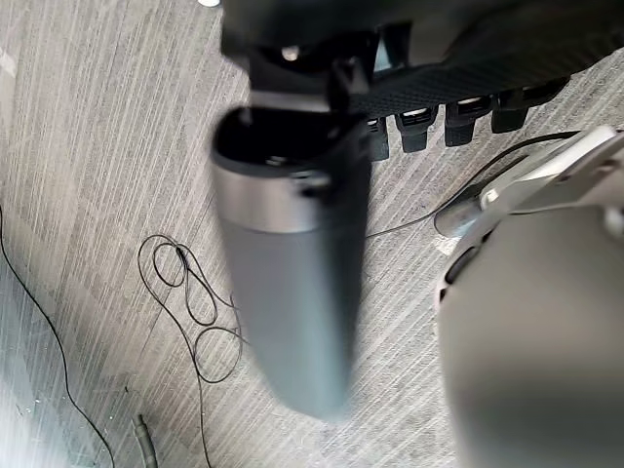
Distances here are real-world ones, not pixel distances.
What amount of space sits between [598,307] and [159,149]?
2.990 ft

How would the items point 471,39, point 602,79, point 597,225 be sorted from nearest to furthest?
point 471,39 < point 597,225 < point 602,79

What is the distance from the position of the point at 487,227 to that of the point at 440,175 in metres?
0.446

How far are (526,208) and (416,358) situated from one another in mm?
642

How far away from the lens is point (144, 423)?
3.113 ft

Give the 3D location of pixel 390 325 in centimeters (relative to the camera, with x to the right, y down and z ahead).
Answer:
(16.9, 20.9, 69.6)

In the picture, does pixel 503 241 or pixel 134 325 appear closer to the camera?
pixel 503 241

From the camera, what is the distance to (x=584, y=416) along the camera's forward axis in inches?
1.73

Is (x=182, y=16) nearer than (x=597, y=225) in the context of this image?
No

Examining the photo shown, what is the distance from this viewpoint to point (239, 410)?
0.869 metres

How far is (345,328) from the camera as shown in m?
0.066

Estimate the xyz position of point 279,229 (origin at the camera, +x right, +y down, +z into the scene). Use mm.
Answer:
(-7, -1, 51)

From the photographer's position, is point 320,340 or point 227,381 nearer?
point 320,340

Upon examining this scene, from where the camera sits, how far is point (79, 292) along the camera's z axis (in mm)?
933

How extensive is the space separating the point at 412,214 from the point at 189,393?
0.845 m

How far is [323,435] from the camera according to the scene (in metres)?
0.804

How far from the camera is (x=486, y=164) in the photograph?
1.829 feet

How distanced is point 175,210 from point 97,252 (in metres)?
0.317

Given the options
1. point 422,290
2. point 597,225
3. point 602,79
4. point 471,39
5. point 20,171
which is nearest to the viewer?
point 471,39

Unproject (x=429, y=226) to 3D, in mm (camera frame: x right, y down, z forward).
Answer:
(234, -22, 623)

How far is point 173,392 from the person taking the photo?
91.1cm

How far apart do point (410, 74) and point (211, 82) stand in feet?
2.627

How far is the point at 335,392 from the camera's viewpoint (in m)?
0.075
